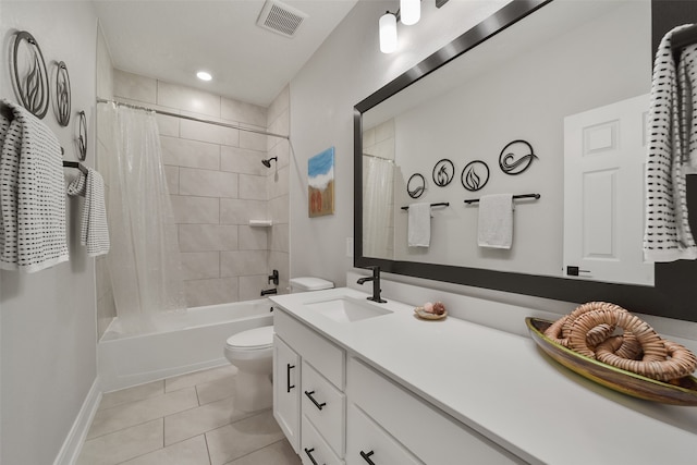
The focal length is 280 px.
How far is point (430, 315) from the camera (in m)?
1.130
